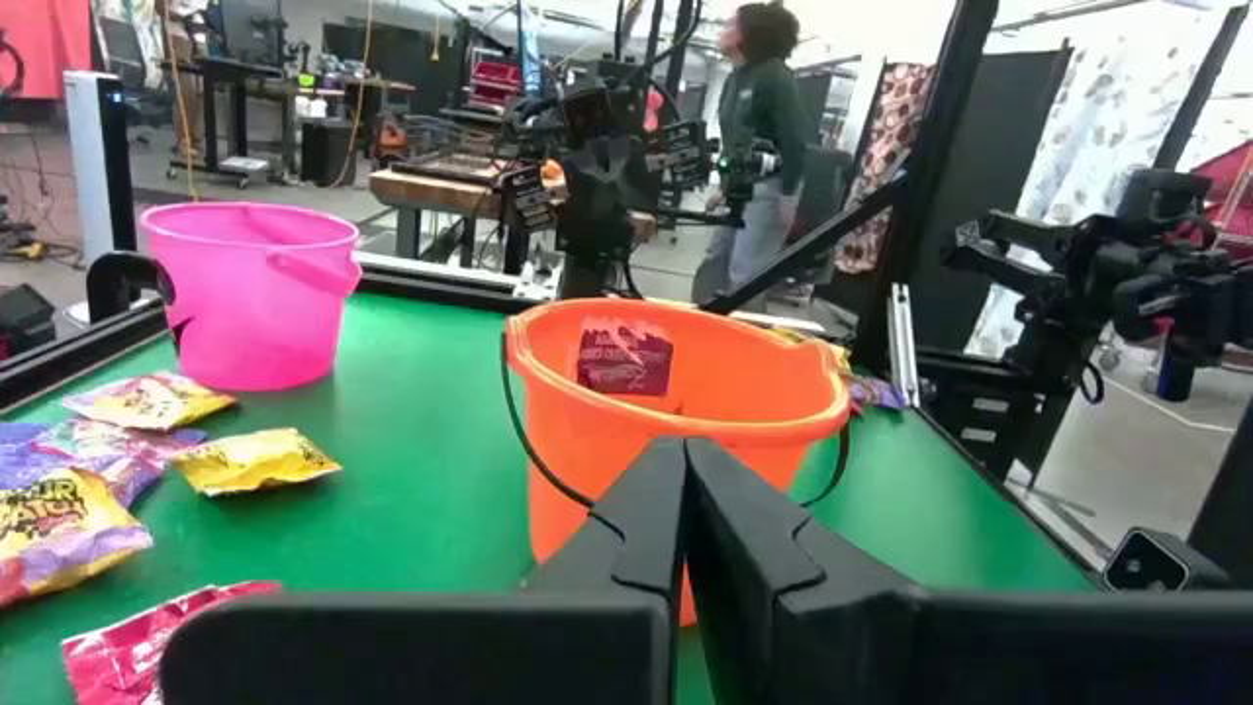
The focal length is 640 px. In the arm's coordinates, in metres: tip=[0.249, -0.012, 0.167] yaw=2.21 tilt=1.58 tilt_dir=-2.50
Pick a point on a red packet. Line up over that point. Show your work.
Red packet: pixel (625, 361)
Where the gripper would land: below the picture
Gap right in the picture ≈ -0.002 m
Gap up in the picture ≈ 0.267 m
Picture right, in the arm's axes = (cos(yaw), sin(yaw)) = (cos(2.21), sin(2.21)) = (-0.597, 0.803)
Picture up, in the arm's axes = (-sin(yaw), cos(yaw)) = (-0.803, -0.597)
Move = gap right × picture right + gap up × picture up = -0.002 × (-0.597, 0.803) + 0.267 × (-0.803, -0.597) = (-0.213, -0.161) m
Goal = tip + move = (0.249, -0.012) + (-0.213, -0.161) = (0.036, -0.173) m
Distance to move = √((-0.213)² + (-0.161)²) = 0.267 m
Already lined up (within 0.02 m)? 0.267 ≥ 0.02, so no
